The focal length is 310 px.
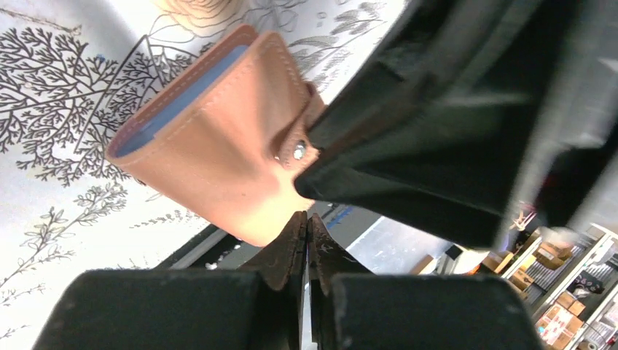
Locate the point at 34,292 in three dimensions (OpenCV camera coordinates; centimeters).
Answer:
(-12.0, 4.9, 13.5)

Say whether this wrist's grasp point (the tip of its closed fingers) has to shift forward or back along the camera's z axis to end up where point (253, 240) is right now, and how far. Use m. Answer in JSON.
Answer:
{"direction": "forward", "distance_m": 0.032}

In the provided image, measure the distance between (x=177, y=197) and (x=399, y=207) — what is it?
90mm

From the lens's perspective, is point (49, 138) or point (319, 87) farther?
point (319, 87)

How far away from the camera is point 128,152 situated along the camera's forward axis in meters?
0.114

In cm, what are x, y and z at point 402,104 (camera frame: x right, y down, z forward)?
(2.5, -2.0, 8.5)

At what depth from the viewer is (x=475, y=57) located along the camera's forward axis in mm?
61

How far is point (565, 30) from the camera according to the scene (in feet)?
0.172

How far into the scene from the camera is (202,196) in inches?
5.36

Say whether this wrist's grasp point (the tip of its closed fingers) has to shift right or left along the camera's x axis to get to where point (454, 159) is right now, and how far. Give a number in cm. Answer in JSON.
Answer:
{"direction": "right", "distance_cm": 4.5}

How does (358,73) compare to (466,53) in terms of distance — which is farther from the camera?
(358,73)

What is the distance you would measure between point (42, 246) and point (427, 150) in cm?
15.2

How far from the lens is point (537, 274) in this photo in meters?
3.359

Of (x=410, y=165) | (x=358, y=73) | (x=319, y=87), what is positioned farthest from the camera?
(x=319, y=87)

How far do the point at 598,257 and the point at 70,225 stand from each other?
4581mm

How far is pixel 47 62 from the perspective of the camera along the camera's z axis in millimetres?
94

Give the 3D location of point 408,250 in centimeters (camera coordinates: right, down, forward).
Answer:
(14.7, 10.8, 46.8)

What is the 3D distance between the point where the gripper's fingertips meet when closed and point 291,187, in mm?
24

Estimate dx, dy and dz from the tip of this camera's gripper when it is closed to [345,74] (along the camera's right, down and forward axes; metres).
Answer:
(0.022, -0.077, 0.027)

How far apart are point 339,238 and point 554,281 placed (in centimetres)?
405.9

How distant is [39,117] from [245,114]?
0.221 ft

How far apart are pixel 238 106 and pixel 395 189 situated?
68mm

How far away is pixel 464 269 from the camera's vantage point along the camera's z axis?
2.502ft

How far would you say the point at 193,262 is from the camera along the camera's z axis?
18.8cm

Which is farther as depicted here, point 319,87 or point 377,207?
point 319,87

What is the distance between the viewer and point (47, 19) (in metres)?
0.089

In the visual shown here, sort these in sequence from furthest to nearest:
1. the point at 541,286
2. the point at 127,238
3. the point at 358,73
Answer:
1. the point at 541,286
2. the point at 127,238
3. the point at 358,73
